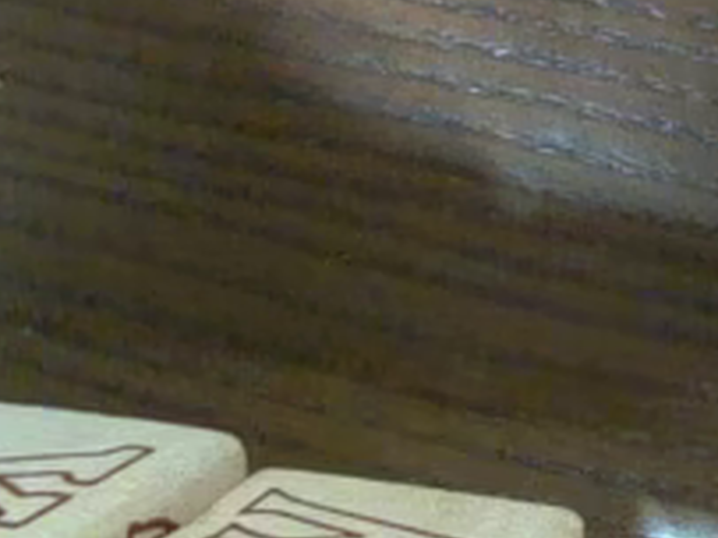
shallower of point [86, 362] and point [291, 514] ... point [291, 514]
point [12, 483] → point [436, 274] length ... 0.042 meters
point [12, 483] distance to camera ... 0.105 meters
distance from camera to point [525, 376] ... 0.113 meters
